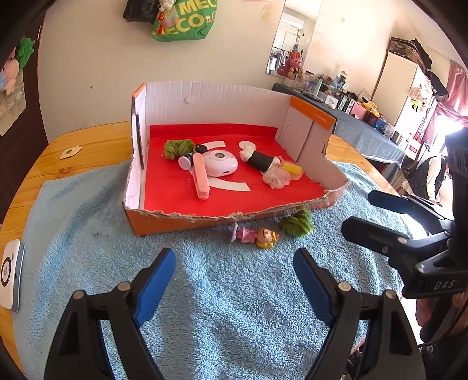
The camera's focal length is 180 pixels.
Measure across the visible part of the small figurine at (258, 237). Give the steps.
Physical size ~ 5.0 cm
Opposite edges: (232, 232), (277, 241)
Size in the image = sqrt((277 - 232)**2 + (241 - 232)**2) = 46 px
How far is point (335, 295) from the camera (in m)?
0.064
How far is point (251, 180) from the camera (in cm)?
25.7
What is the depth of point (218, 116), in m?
0.305
